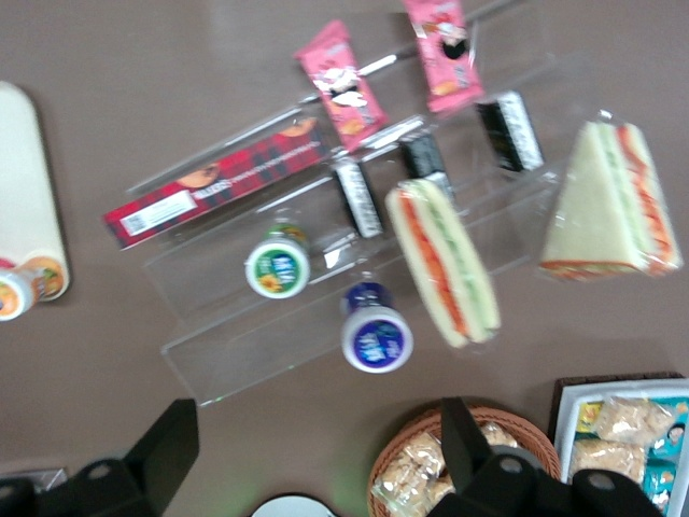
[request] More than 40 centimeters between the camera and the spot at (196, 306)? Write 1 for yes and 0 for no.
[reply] 1
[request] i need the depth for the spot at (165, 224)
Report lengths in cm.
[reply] About 41.9 centimeters.
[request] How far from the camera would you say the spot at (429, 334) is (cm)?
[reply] About 59.7 centimeters.
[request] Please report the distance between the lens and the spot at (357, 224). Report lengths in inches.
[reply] About 15.7 inches.
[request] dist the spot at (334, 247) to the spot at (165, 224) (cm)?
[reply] About 20.7 centimeters.
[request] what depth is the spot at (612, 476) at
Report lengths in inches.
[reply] About 3.5 inches.
